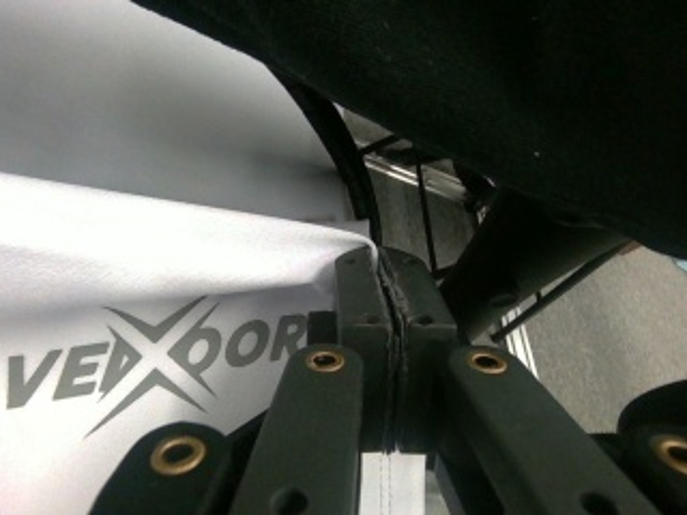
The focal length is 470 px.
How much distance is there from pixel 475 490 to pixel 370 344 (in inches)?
1.09

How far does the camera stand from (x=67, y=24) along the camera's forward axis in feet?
0.523

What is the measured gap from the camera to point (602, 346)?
1.394 meters

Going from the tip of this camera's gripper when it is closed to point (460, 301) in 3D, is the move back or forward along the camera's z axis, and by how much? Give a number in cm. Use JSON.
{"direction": "forward", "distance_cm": 23.2}

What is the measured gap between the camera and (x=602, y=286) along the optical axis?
1.564 metres

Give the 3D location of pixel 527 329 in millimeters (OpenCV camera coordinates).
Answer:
(489, 192, 1250)

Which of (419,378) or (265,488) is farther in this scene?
(419,378)

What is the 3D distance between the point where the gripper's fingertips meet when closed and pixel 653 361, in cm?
172.6

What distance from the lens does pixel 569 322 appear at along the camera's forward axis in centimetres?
136.7

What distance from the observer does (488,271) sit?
320mm

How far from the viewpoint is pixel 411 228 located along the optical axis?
1.196 m

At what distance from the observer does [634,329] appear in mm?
1532

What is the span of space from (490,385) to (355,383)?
20 millimetres

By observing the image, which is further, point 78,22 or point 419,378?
point 78,22

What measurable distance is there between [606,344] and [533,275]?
131.0 centimetres

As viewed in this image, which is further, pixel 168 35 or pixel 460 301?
pixel 460 301

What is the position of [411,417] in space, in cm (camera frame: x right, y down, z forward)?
(1.2, 2.9, 8.5)

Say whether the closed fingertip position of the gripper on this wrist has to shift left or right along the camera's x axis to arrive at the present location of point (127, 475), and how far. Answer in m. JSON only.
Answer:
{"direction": "left", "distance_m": 0.032}

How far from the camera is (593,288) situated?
1.533 metres

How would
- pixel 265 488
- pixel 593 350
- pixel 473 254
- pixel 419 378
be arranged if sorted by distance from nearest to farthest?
pixel 265 488 → pixel 419 378 → pixel 473 254 → pixel 593 350

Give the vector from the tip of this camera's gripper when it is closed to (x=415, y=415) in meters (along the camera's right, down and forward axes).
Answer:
(0.006, 0.021, -0.029)

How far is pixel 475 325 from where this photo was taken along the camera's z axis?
35.9 centimetres

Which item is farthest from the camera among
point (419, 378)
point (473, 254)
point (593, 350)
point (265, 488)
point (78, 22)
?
point (593, 350)

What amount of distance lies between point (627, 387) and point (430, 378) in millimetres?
1555

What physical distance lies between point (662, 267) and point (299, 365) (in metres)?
2.208

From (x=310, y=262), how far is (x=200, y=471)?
0.345 ft

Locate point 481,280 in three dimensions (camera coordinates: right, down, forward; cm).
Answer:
(9.6, 1.6, 32.7)
